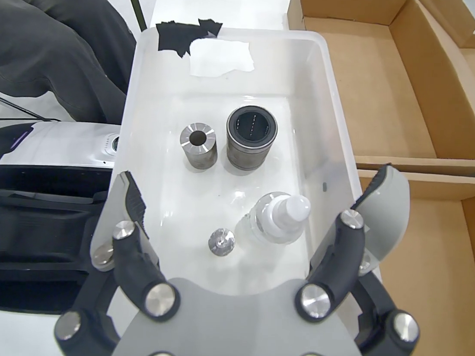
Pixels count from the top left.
(1) Please tell me the depth of the tiny steel knob located at (x=220, y=240) as seen from the camera.
(a) 34.1 cm
(b) 10.4 cm
(c) 18.9 cm
Solution: (c) 18.9 cm
(2) Tell me the width of the tiny steel knob located at (x=220, y=240) in the real world.
(a) 22.3 cm
(b) 10.8 cm
(c) 2.5 cm
(d) 5.2 cm
Solution: (c) 2.5 cm
(3) Guess how far the white label located at (x=220, y=57) is from the lens.
(a) 41.9 cm
(b) 24.3 cm
Solution: (b) 24.3 cm
